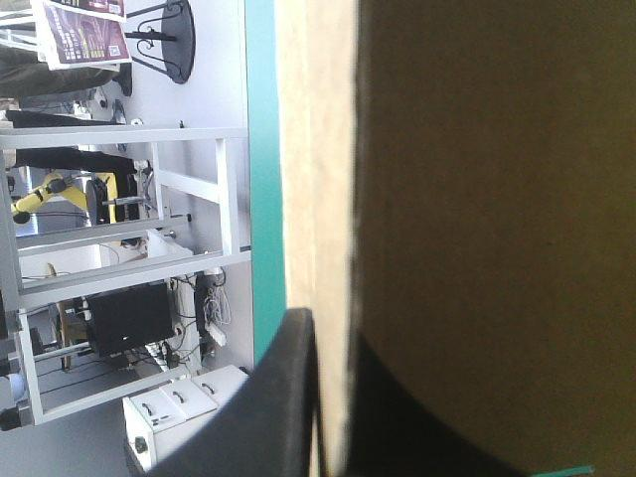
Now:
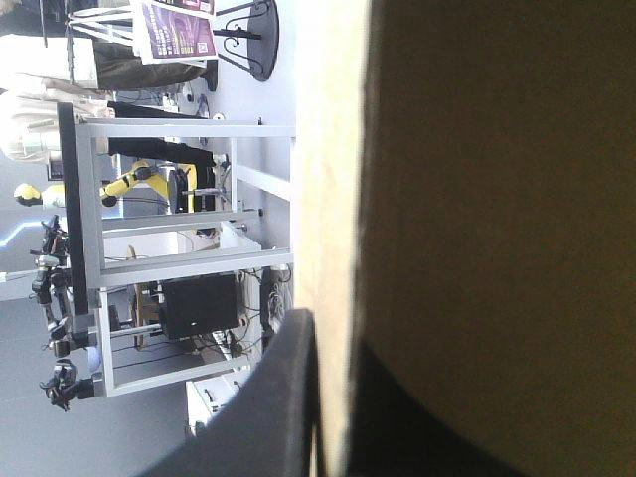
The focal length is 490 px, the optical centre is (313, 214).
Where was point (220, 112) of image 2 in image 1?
[137, 117]
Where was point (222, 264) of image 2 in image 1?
[151, 274]
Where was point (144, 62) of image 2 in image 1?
[51, 67]
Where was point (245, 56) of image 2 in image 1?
[161, 58]
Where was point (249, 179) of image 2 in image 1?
[175, 184]
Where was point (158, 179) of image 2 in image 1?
[74, 190]
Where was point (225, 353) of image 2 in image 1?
[161, 365]
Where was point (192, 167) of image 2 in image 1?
[111, 175]
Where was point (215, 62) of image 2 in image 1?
[128, 65]
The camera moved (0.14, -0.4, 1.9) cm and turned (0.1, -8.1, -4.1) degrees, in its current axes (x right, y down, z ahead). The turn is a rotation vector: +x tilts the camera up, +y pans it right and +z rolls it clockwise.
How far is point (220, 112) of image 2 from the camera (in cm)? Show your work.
In image 1: (137, 117)
Lens distortion: small
Corrected for the turn = (137, 117) rotated by (-0.1, 8.1, 4.1) degrees = (219, 112)
Shift in x = 219 - 220 = -1 px, too small to triangulate
Depth ~ 344.0 cm
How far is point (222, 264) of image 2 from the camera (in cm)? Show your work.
In image 1: (151, 274)
Lens distortion: small
Corrected for the turn = (151, 274) rotated by (-0.1, 8.1, 4.1) degrees = (221, 264)
Shift in x = 221 - 222 = -1 px, too small to triangulate
Depth ~ 201.0 cm
